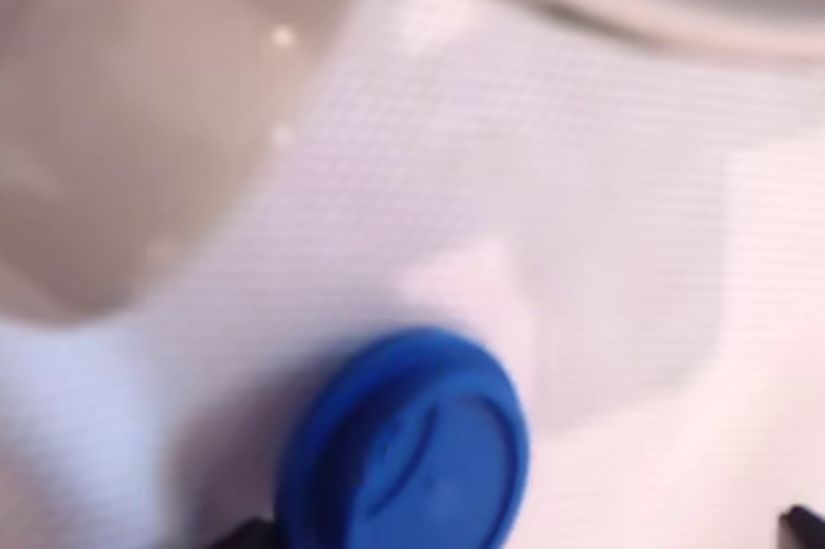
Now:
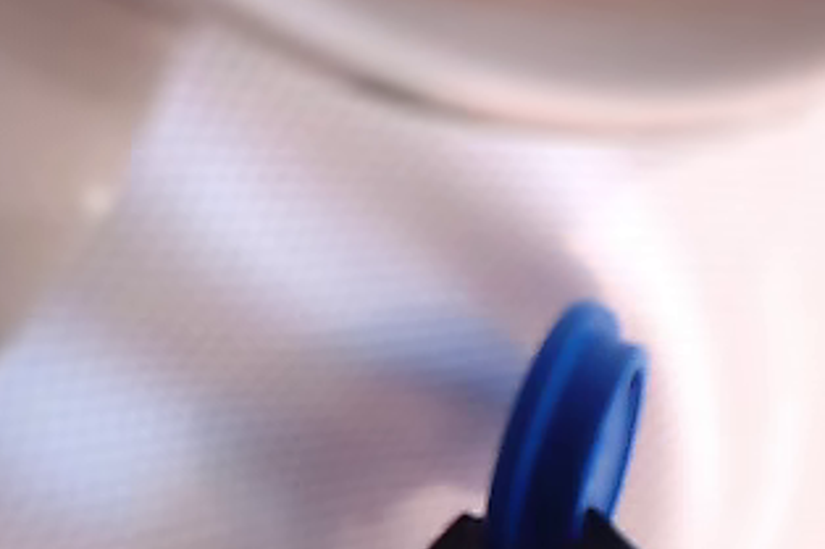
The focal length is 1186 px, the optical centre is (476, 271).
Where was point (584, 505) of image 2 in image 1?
moved
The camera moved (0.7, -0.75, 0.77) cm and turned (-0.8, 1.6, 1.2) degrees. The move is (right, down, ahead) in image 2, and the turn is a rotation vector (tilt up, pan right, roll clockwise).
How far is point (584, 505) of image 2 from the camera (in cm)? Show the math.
Same point in image 1: it moved, so can't triangulate
Depth ≈ 12.3 cm
